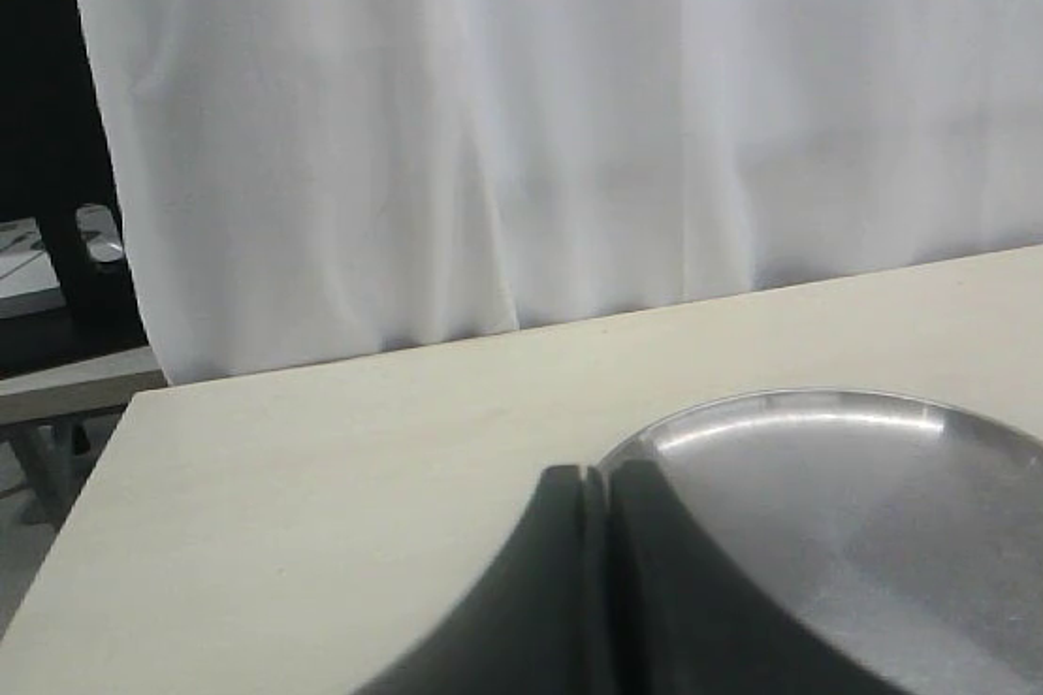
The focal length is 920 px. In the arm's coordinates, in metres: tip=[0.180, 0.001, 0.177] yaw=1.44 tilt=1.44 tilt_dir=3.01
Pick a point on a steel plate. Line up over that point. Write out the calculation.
Steel plate: at (904, 539)
Going straight down, the gripper lands: below the image
Gap right in the image ≈ 0.130 m
Gap up in the image ≈ 0.240 m
Image right, in the arm's axes = (cos(yaw), sin(yaw)) = (cos(1.44), sin(1.44)) = (0.130, 0.991)
Image up, in the arm's axes = (-sin(yaw), cos(yaw)) = (-0.991, 0.130)
Move = gap right × image right + gap up × image up = 0.130 × (0.130, 0.991) + 0.240 × (-0.991, 0.130) = (-0.221, 0.160) m
Goal = tip + move = (0.180, 0.001) + (-0.221, 0.160) = (-0.041, 0.161) m
Distance to move = √((-0.221)² + 0.160²) = 0.273 m
Lined up before moving (within 0.02 m)? 0.273 ≥ 0.02, so no
